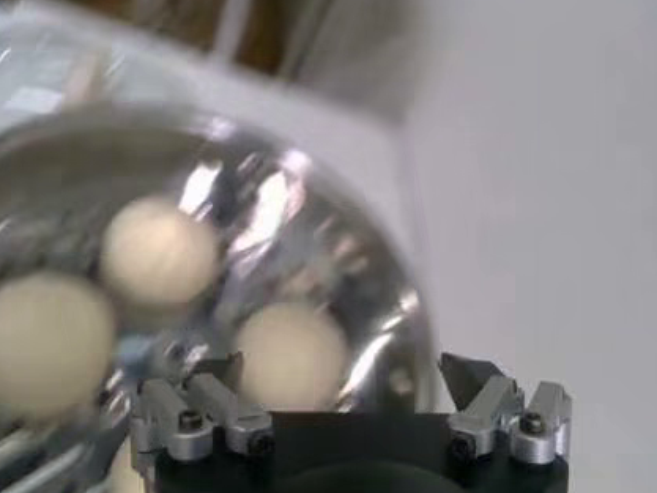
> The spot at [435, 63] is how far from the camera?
81.7 cm.
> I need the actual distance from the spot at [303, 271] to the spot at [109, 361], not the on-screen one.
14.5 cm.
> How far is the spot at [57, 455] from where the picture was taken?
27.9 cm.
